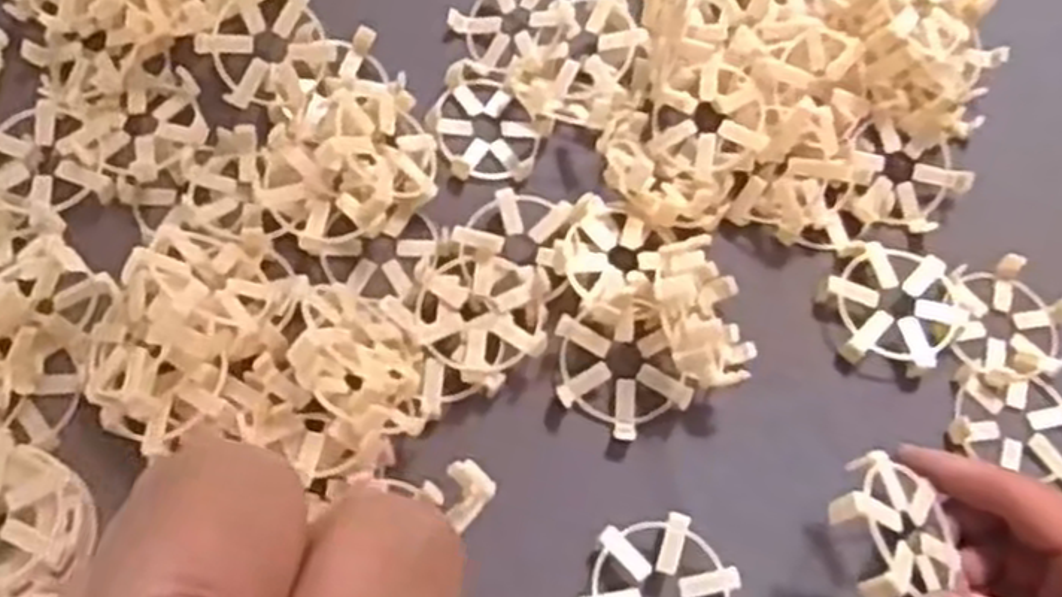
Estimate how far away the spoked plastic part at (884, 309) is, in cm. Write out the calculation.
Edges: (820, 302), (960, 302)
True size ≈ 6.5 cm
Size in the image = 960 - 820 = 140 px
Focal length ≈ 1080 px
Distance from the camera = focal length · true size / size in the image = 1080 · 6.5 / 140 = 50.1 cm
